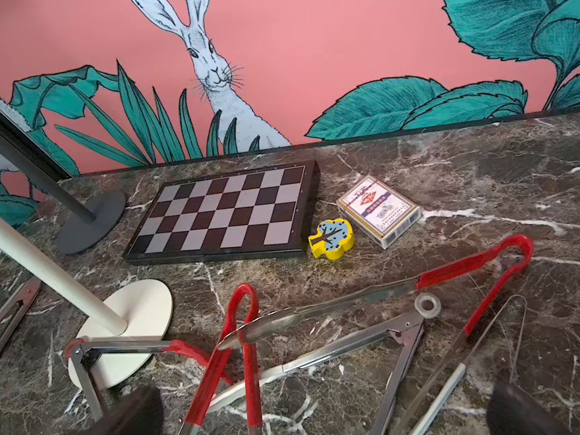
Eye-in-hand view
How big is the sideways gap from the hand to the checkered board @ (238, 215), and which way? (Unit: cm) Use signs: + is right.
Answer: -11.7
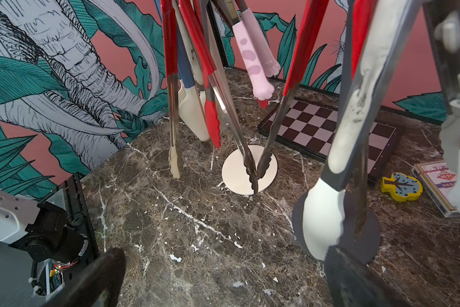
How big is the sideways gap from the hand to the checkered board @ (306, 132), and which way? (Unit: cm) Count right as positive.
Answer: +20.2
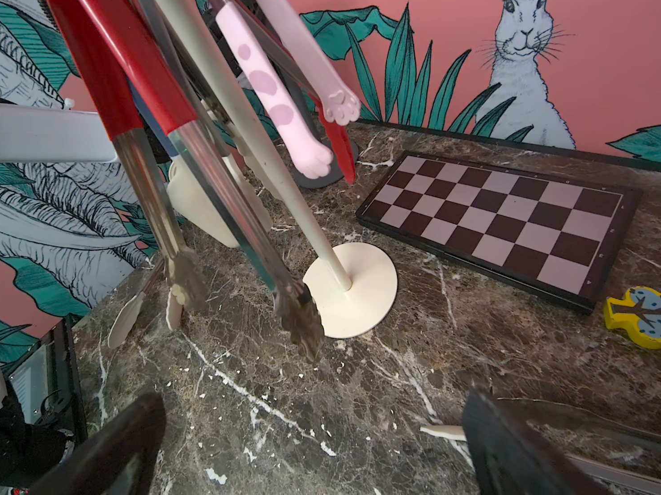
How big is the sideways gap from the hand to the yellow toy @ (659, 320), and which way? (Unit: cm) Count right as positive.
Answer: +30.0
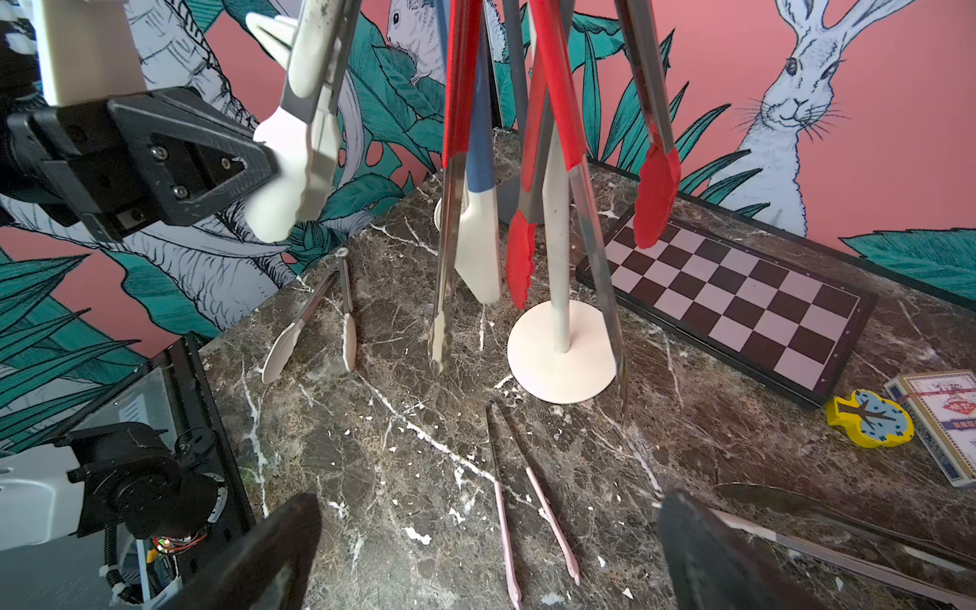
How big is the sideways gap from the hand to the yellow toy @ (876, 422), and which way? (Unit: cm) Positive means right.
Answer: +36.3
